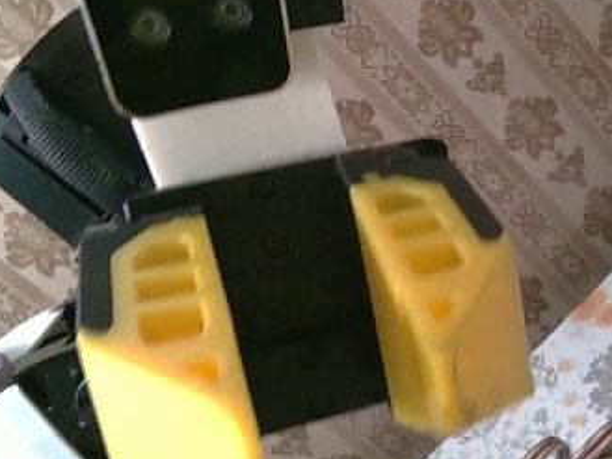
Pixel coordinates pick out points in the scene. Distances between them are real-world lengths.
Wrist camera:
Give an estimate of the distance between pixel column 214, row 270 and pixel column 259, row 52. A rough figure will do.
Approximately 57 mm
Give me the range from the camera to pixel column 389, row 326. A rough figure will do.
Approximately 150 mm
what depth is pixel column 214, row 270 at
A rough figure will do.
Approximately 146 mm
